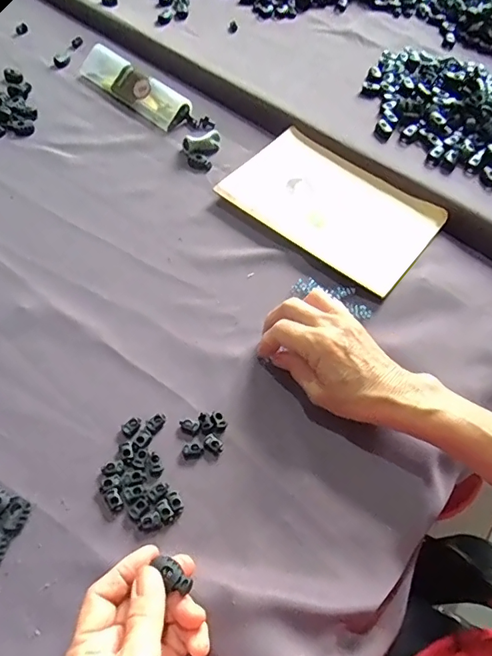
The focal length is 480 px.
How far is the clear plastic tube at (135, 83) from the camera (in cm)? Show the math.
Edges: (86, 57), (184, 120)
Physical span ≈ 14.1 cm
Span in the image = √((184 − 86)² + (120 − 57)²) = 117 px
Distance = focal length × physical span ÷ span in the image = 480 × 14.1 ÷ 117 = 57.8 cm
